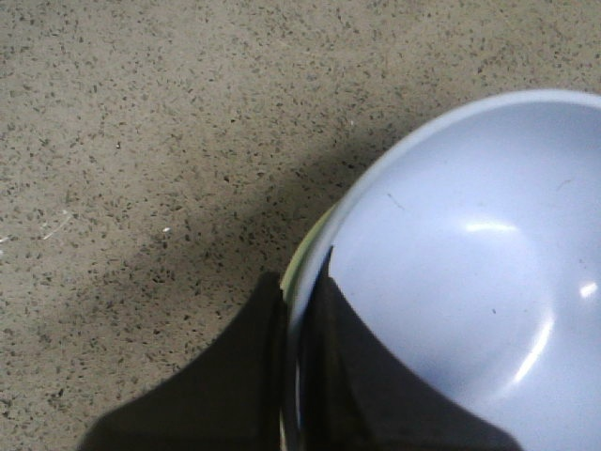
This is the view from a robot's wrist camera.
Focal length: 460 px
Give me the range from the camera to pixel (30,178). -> 212 mm
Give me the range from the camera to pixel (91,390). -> 195 mm
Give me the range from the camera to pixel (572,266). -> 163 mm
